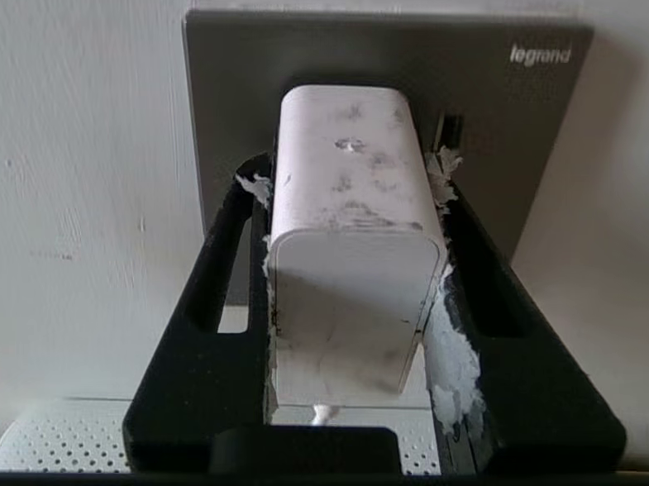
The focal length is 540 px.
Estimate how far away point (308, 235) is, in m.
0.085
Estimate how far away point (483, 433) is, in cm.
6.9
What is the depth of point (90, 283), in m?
0.164
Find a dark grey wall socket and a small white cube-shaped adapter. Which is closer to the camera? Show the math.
Dark grey wall socket: pixel (481, 69), depth: about 11.6 cm
Small white cube-shaped adapter: pixel (356, 235), depth: about 8.5 cm
Comparison: 8.5 < 11.6
Answer: small white cube-shaped adapter
